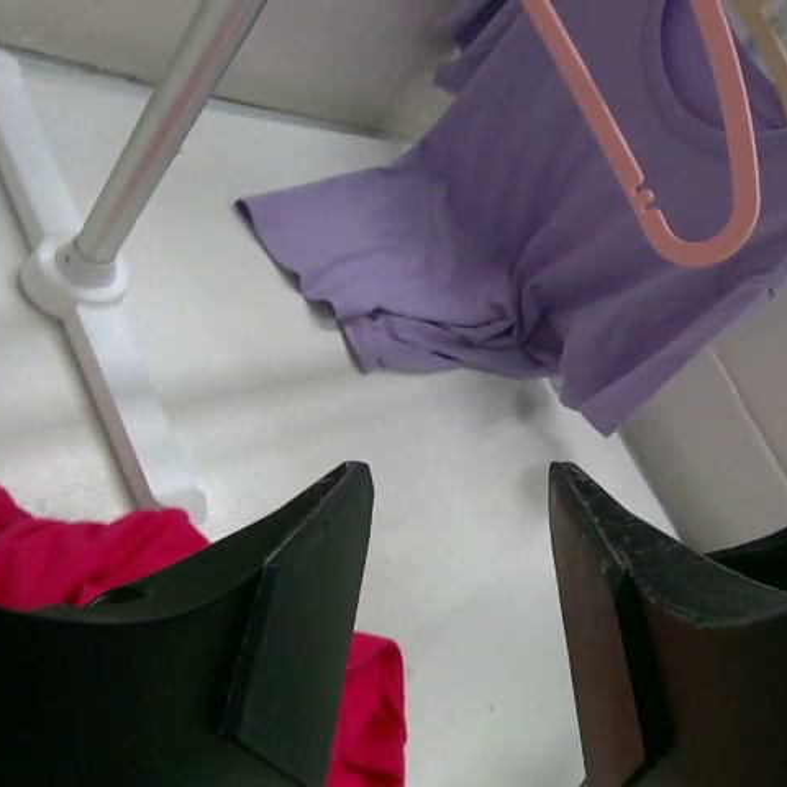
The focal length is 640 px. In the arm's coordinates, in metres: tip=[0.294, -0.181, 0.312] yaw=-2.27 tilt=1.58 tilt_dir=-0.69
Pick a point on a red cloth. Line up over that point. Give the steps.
Red cloth: pixel (20, 561)
Going straight down, the gripper lands at: (87, 721)
Offset right in the picture ≈ -0.064 m
Offset up in the picture ≈ 0.040 m
Picture right, in the arm's axes = (cos(yaw), sin(yaw)) = (cos(-2.27), sin(-2.27)) = (-0.644, -0.765)
Picture up, in the arm's axes = (-sin(yaw), cos(yaw)) = (0.765, -0.644)
Move = offset right × picture right + offset up × picture up = -0.064 × (-0.644, -0.765) + 0.040 × (0.765, -0.644) = (0.072, 0.023) m
Target = tip + move = (0.294, -0.181) + (0.072, 0.023) = (0.366, -0.158) m
Distance to move = √(0.072² + 0.023²) = 0.076 m
Already lined up (within 0.02 m)? 0.076 ≥ 0.02, so no
